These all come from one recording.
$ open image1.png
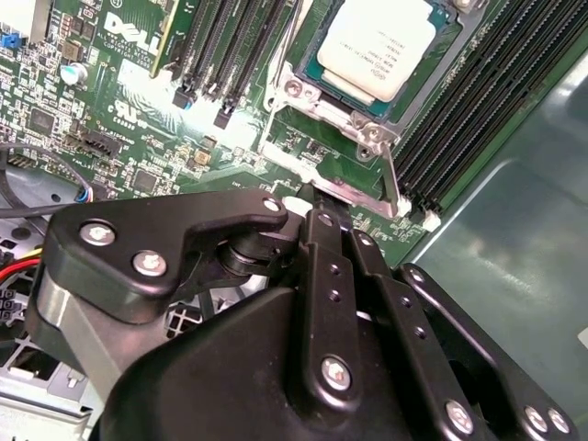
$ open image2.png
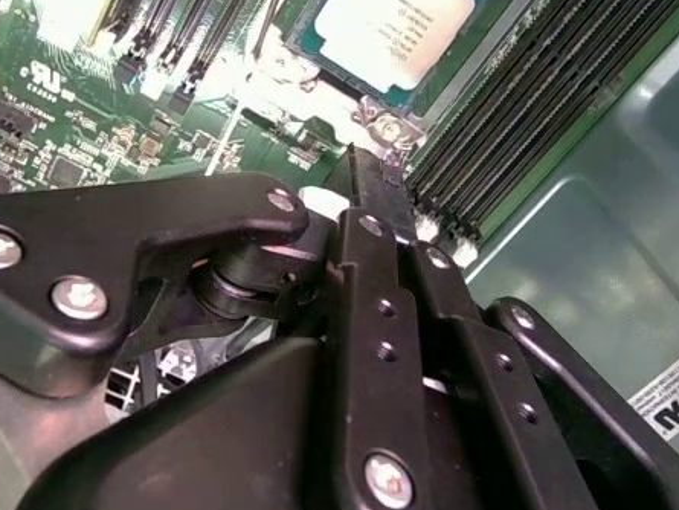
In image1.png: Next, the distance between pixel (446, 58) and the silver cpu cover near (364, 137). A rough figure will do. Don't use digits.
five centimetres
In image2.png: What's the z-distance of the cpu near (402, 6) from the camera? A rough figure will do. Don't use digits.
twenty centimetres
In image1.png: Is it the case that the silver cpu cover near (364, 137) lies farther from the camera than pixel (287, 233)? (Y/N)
Y
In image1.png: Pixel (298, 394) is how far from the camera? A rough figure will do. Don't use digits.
six centimetres
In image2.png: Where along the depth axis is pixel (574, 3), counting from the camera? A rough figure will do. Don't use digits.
twenty centimetres
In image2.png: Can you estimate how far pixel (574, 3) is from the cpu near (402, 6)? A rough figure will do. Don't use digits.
six centimetres
